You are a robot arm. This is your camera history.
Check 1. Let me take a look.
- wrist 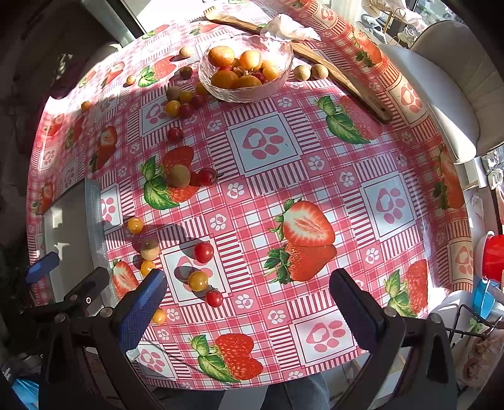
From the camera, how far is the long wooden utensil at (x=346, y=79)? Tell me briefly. About 20.7cm.
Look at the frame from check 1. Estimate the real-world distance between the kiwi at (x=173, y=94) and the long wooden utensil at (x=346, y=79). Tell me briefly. Straight line: 25.9cm.
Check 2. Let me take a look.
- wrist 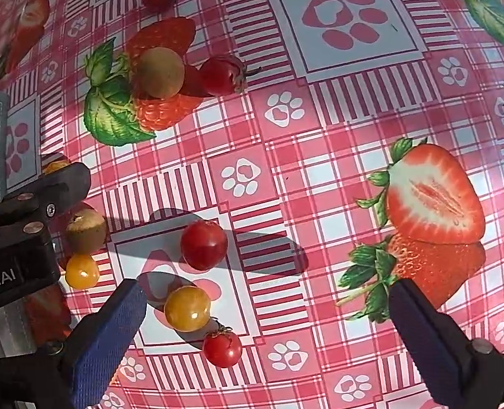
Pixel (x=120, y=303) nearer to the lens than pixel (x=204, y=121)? Yes
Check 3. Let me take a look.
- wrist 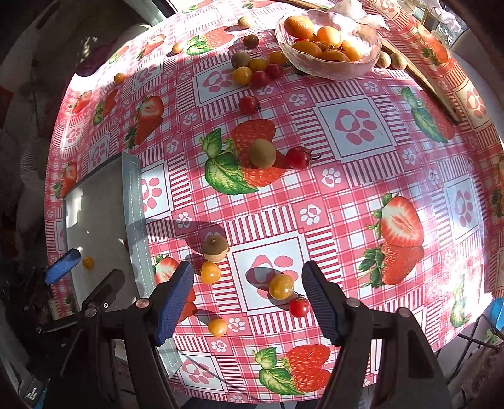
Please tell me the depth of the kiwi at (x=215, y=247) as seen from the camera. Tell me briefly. Around 17.5cm.
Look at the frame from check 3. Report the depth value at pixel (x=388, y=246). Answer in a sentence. I'd say 15.0cm.
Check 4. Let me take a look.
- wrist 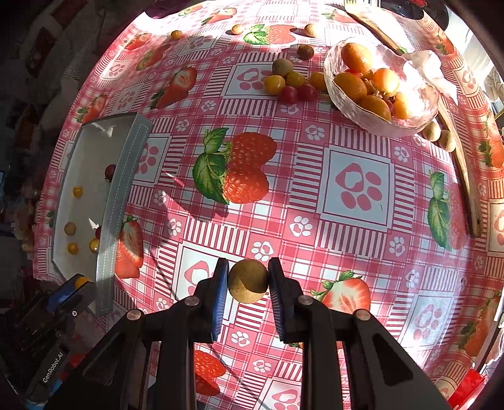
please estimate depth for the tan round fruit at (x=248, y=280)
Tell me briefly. Close to 10.6cm.
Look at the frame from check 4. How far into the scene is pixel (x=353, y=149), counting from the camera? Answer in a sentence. It's about 16.4cm away.
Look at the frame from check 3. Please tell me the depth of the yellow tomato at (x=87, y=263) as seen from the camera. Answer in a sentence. The yellow tomato at (x=87, y=263) sits about 23.3cm away.
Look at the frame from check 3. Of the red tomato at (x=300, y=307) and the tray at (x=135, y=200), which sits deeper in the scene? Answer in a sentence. That's the tray.
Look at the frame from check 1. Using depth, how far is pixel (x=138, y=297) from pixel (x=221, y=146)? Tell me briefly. 19.9cm or so.
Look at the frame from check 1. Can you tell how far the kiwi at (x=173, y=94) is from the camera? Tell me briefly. Looks like 23.2cm.
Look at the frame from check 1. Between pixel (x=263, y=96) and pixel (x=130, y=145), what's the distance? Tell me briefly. About 21.6cm, straight-line.
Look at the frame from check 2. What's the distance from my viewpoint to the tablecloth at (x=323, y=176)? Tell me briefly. 14.5cm.
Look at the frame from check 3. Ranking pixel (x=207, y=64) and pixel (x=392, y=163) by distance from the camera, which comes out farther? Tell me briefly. pixel (x=207, y=64)
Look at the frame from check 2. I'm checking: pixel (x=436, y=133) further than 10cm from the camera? Yes
